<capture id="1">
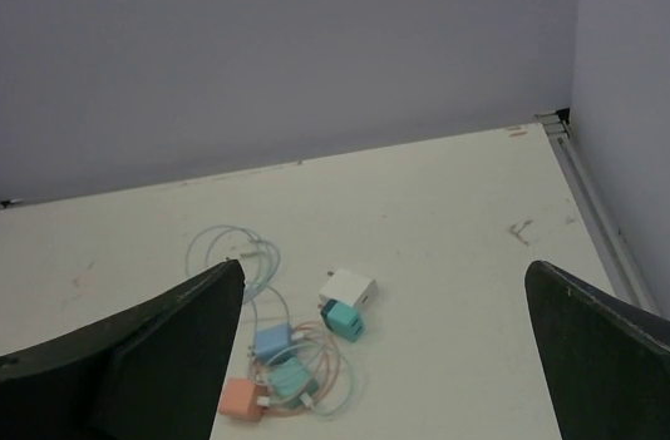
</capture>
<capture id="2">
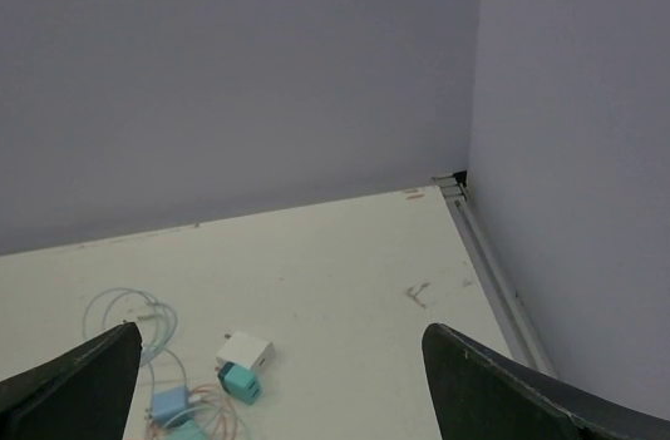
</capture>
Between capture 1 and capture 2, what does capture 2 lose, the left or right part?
Left.
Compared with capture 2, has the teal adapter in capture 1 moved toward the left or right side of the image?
Right.
